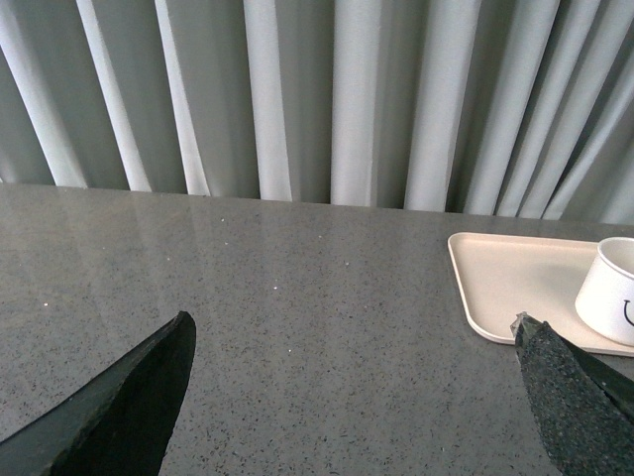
Input: left/right distance from the fingertips to the mug
Output: 28.8 cm right
Input: How far ahead along the tool axis is the mug from the TCP?
Output: approx. 24.0 cm
